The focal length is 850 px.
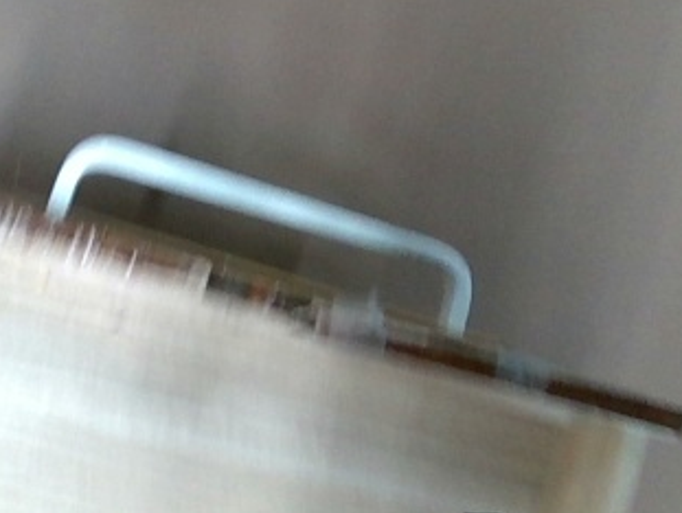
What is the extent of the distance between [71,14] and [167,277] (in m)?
0.22

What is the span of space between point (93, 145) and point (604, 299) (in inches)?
12.04

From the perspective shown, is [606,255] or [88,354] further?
[606,255]

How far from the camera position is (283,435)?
1.166 feet

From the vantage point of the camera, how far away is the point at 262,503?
1.162 feet

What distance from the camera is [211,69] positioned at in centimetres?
45.4

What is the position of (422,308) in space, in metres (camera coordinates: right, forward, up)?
(0.045, 0.491, -0.029)

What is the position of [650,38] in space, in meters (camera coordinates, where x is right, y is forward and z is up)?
(0.180, 0.509, 0.129)

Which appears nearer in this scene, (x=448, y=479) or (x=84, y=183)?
(x=448, y=479)

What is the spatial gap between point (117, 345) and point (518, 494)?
184 millimetres

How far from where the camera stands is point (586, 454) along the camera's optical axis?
37.4cm

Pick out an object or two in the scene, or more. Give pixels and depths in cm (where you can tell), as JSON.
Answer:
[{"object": "drawer floor", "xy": [174, 443], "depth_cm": 34.5}, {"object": "handle", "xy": [259, 207]}]

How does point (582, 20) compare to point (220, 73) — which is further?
point (582, 20)

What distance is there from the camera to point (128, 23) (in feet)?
1.45

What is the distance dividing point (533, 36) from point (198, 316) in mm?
270

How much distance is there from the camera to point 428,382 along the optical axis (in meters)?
0.37

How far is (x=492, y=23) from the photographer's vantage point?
48.7cm

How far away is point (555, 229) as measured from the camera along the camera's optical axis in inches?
19.89
